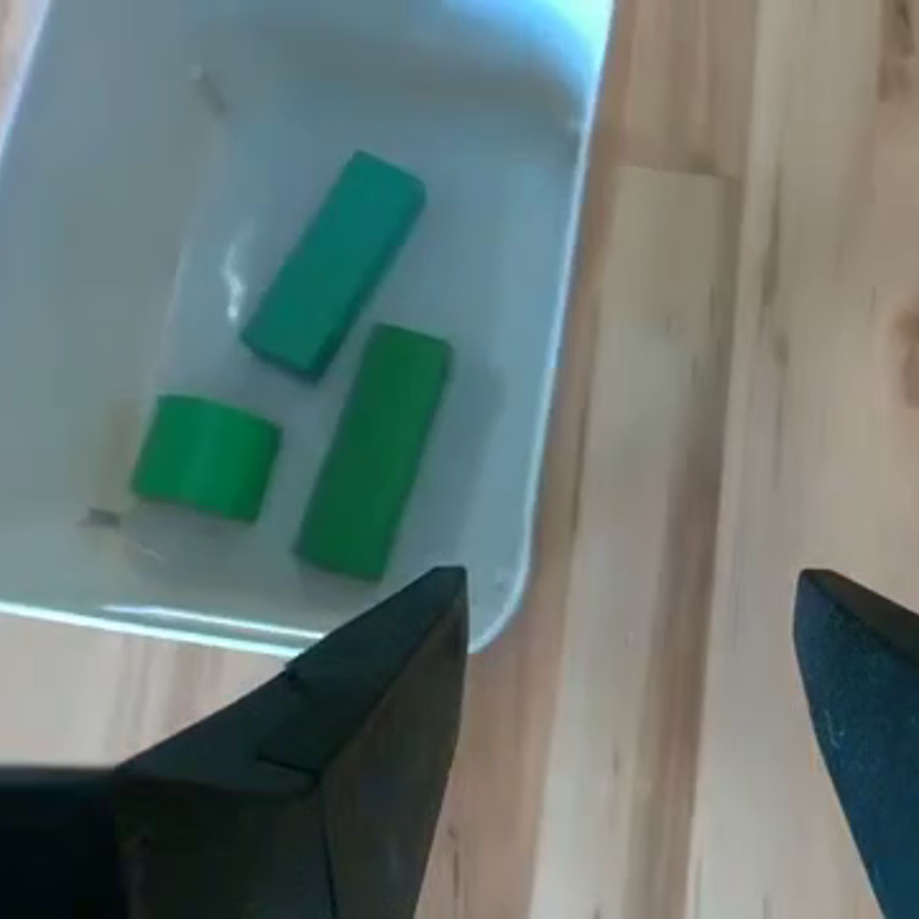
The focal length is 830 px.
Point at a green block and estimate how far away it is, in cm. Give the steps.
Location: (340, 259)
Edge pixels: (275, 363), (395, 170)
Apparent size = sqrt((395 - 275)**2 + (363 - 170)**2) = 227 px
Physical size ~ 7.3 cm
Distance = focal length * physical size / apparent size = 830 * 7.3 / 227 = 26.7 cm
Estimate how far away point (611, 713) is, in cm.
25.0
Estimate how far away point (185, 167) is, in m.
0.273
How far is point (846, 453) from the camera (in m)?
0.268
